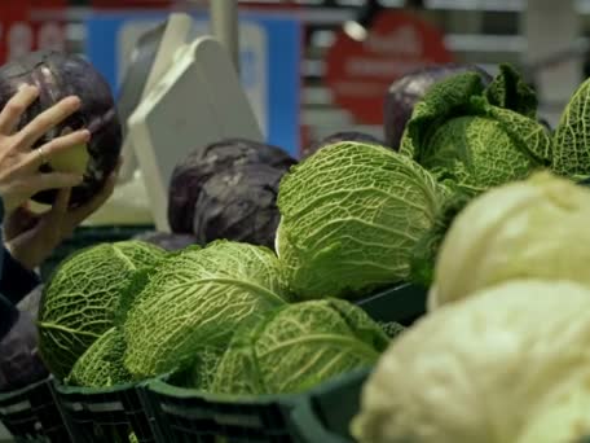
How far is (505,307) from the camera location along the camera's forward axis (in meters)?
1.07

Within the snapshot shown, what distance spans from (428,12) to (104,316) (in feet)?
44.3

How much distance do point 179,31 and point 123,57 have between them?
1260 millimetres

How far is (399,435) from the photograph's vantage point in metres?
1.05

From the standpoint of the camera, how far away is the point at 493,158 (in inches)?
84.0

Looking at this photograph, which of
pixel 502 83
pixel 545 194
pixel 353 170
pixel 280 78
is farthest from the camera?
pixel 280 78

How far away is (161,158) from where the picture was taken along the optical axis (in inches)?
137

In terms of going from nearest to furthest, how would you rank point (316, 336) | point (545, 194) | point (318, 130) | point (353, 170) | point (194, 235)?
point (545, 194)
point (316, 336)
point (353, 170)
point (194, 235)
point (318, 130)

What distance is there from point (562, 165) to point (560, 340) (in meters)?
1.16

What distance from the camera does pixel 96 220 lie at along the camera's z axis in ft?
12.9

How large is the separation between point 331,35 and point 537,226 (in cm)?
1435

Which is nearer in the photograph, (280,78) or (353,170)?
(353,170)

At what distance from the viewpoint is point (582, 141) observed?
6.89 ft

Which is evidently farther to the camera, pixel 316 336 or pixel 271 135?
pixel 271 135

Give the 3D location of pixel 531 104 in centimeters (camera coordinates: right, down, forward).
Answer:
(44, -22, 239)

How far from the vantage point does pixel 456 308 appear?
1104 mm

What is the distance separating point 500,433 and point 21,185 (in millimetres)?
1674

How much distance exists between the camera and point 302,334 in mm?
1547

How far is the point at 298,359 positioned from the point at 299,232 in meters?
0.45

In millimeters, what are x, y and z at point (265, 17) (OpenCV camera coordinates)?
(-118, -826, 5198)

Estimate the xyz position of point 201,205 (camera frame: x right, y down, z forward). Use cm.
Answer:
(-20, -3, 276)

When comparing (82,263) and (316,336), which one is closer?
(316,336)

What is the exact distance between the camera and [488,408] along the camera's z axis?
102cm
